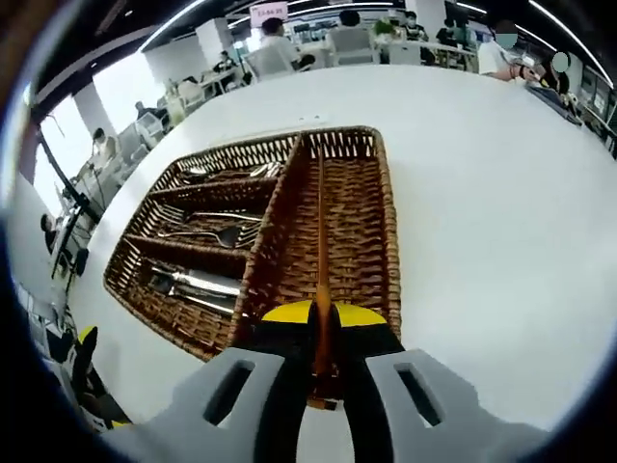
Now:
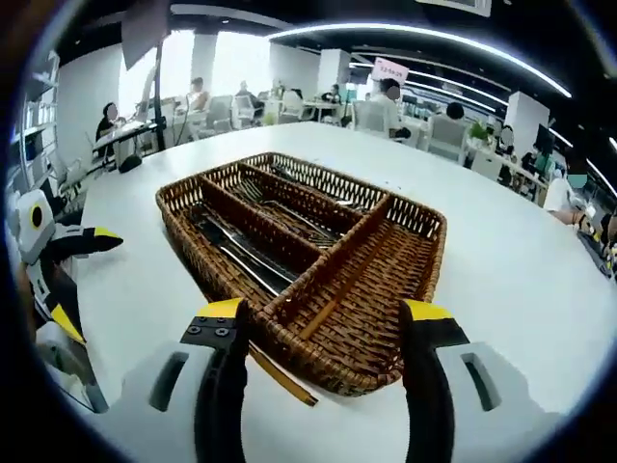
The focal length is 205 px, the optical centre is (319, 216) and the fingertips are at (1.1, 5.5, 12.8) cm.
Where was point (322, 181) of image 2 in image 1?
[231, 159]
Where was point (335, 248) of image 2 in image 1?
[259, 237]
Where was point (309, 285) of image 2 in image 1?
[257, 290]
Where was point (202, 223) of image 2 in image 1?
[151, 278]
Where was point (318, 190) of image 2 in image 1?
[232, 170]
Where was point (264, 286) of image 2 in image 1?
[226, 313]
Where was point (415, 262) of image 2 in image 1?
[365, 195]
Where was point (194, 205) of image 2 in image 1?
[138, 264]
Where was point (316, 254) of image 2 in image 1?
[242, 258]
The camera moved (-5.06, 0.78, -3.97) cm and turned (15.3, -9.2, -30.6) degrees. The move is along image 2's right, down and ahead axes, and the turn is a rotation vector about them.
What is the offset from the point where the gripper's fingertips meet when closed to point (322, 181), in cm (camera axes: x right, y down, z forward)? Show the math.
In image 1: (231, 159)
Lens distortion: too large to triangulate
Depth by eye ≈ 35.2 cm
Right of the camera = (x - centre x) · depth / focal length = (322 - 319) · 35.2 / 205 = 0.5 cm
Down from the camera = (y - centre y) · depth / focal length = (181 - 216) · 35.2 / 205 = -6.0 cm
From the fingertips = (right, down, depth) - fingertips = (0.5, -6.0, 35.2) - (1.1, 5.5, 12.8) = (-0.6, -11.5, 22.4) cm
Between the fingers? no
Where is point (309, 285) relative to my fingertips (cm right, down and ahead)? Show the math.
In image 1: (257, 290)
Lens distortion: too large to triangulate
Depth by eye ≈ 16.3 cm
Right of the camera ≈ -0.8 cm
Down from the camera ≈ 5.7 cm
From the fingertips = (right, down, depth) - fingertips = (-0.8, 5.7, 16.3) - (1.1, 5.5, 12.8) = (-1.9, 0.2, 3.5) cm
Between the fingers? no
